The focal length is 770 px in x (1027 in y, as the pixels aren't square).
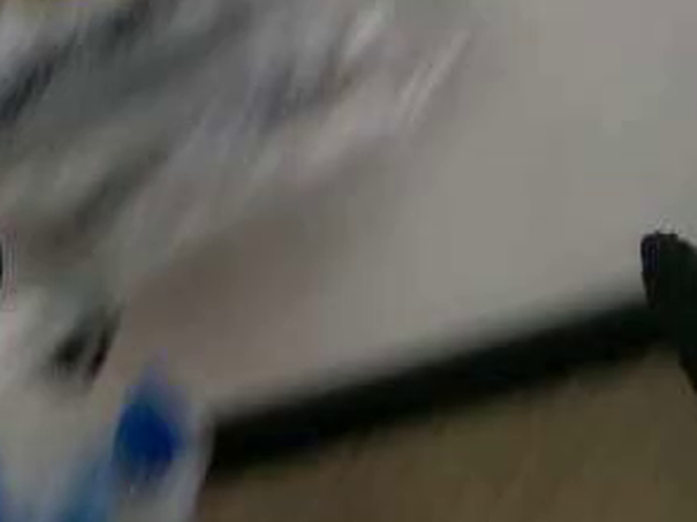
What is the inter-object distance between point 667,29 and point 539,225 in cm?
11.2

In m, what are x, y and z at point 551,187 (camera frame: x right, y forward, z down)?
(0.122, 0.493, -0.034)

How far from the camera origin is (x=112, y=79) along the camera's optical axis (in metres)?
0.393

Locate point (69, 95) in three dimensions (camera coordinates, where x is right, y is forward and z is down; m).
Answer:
(-0.148, 0.389, -0.066)

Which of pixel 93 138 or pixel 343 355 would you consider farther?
pixel 343 355

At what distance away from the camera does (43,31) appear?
375 mm

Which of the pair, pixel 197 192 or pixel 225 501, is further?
pixel 225 501

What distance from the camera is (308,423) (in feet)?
1.834

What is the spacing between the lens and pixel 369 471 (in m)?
0.544

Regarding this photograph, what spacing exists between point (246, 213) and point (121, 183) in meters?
0.086

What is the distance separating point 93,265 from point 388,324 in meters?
0.203

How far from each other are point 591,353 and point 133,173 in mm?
318

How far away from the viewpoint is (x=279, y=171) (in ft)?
1.505

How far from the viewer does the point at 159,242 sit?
43.5 cm

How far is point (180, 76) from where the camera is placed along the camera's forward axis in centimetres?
40.3

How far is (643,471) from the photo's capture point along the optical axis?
0.491m

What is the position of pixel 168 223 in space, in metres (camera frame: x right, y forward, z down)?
(-0.103, 0.429, -0.016)

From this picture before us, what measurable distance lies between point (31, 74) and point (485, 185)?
0.893ft

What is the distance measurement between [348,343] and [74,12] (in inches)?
9.84

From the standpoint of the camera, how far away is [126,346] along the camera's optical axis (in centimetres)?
51.9
